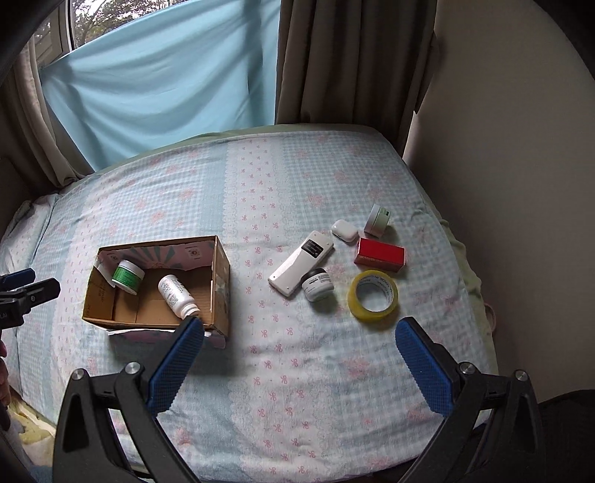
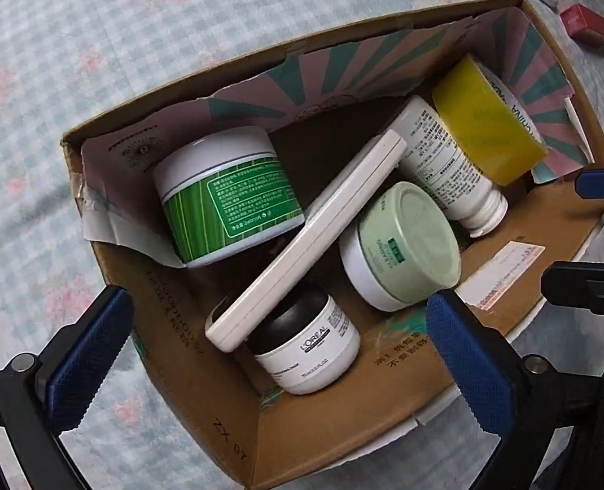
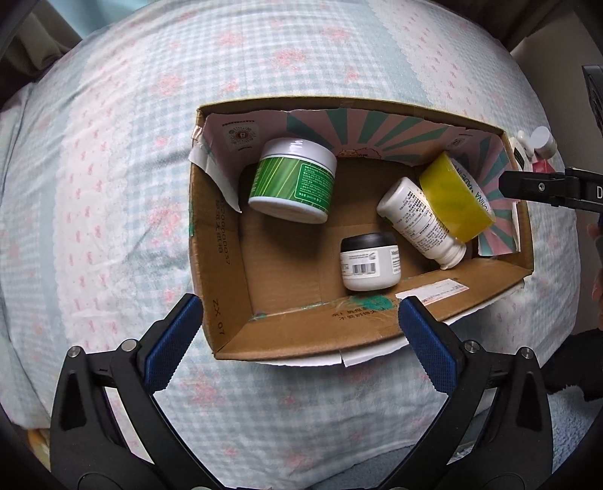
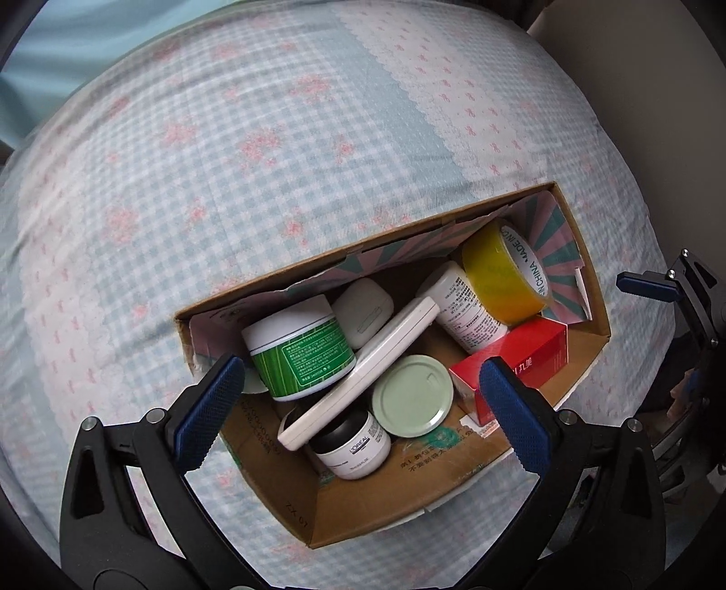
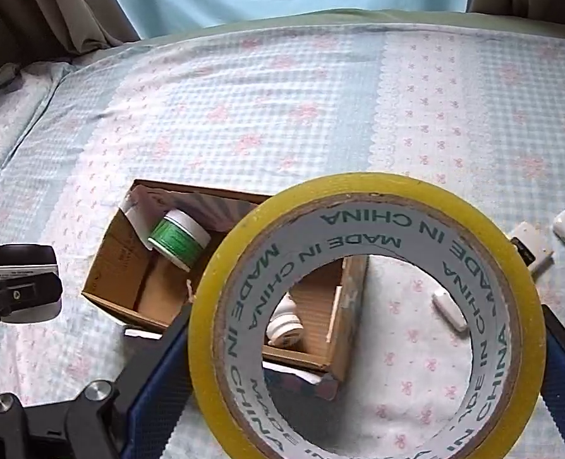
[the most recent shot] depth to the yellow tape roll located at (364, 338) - 40.9 centimeters
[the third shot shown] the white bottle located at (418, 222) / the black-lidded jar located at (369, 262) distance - 6.2 centimeters
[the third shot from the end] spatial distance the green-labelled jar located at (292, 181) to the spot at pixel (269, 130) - 4.4 centimeters
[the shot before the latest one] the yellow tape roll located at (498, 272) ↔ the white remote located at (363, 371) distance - 11.9 centimeters
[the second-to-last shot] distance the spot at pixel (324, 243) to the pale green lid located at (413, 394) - 11.9 centimeters
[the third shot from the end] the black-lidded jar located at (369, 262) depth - 17.1 centimeters
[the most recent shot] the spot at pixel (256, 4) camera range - 98.4 centimeters
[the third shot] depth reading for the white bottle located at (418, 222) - 18.4 centimeters
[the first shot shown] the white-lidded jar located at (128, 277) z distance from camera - 38.1 centimeters
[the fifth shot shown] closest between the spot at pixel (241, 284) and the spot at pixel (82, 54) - The spot at pixel (241, 284)
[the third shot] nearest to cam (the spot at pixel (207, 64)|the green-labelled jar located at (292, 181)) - The green-labelled jar located at (292, 181)
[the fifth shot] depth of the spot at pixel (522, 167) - 44.9 centimeters
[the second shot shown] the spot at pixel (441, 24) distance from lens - 14.2 centimeters
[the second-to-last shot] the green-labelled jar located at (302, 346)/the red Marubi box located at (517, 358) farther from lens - The red Marubi box
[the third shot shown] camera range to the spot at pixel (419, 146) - 18.2 centimeters
